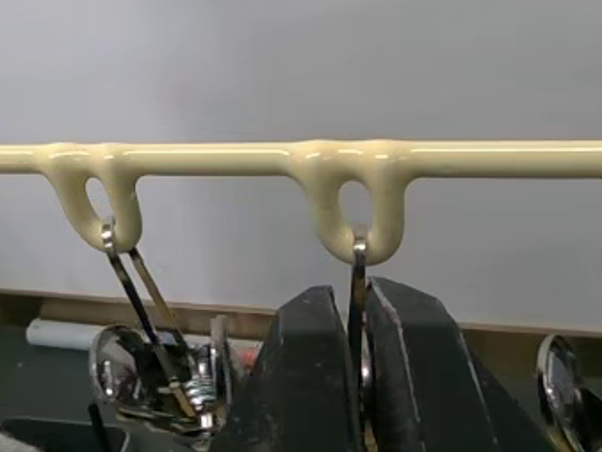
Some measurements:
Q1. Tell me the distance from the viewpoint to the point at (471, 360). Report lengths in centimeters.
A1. The depth is 7.8 cm.

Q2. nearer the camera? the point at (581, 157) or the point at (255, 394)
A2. the point at (255, 394)

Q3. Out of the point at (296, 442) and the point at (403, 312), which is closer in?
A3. I'd say the point at (296, 442).

